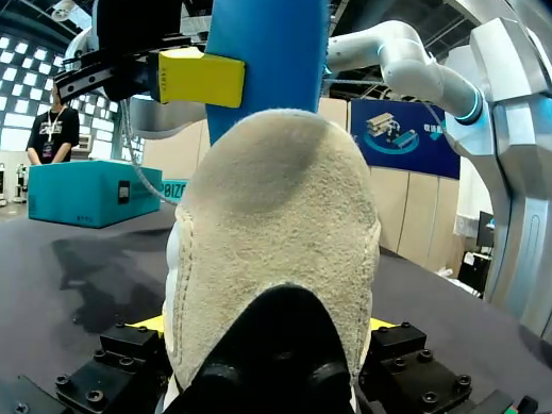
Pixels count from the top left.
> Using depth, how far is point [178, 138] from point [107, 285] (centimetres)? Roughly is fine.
As the crow flies, point [178, 138] to point [107, 285] is 260 cm.
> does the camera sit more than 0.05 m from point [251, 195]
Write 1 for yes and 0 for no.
1
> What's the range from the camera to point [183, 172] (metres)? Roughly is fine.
In camera coordinates, point [183, 172] has a depth of 2.44 m.
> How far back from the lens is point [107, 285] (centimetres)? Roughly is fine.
The distance from the camera to point [107, 285] is 16 cm.
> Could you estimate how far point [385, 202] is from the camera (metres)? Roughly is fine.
Point [385, 202] lies at roughly 2.24 m from the camera.
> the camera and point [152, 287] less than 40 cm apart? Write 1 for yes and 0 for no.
1
